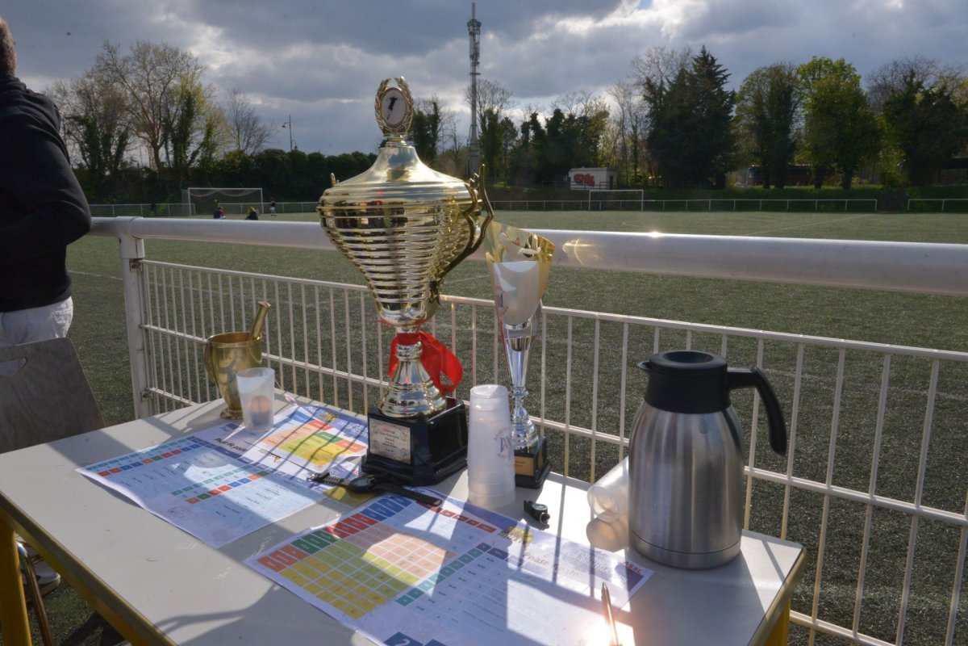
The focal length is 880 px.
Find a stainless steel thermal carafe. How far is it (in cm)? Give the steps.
Location: (692, 458)
Endpoints: (678, 567), (706, 354)
Size in pixels = √((706 - 678)² + (567 - 354)²) = 215 px
Physical size ≈ 27.2 cm
Distance from the camera = focal length × physical size / size in pixels = 880 × 27.2 / 215 = 111.3 cm
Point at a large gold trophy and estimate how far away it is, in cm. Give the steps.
Location: (407, 286)
Endpoints: (396, 79), (422, 484)
Size in pixels = √((422 - 396)² + (484 - 79)²) = 406 px
Physical size ≈ 65.3 cm
Distance from the camera = focal length × physical size / size in pixels = 880 × 65.3 / 406 = 141.5 cm
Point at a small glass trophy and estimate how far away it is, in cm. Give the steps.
Location: (518, 332)
Endpoints: (514, 228), (531, 487)
Size in pixels = √((531 - 514)² + (487 - 228)²) = 260 px
Physical size ≈ 40.3 cm
Distance from the camera = focal length × physical size / size in pixels = 880 × 40.3 / 260 = 136.4 cm
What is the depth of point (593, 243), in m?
1.521
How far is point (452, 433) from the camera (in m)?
1.461
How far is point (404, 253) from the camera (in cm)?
137.6
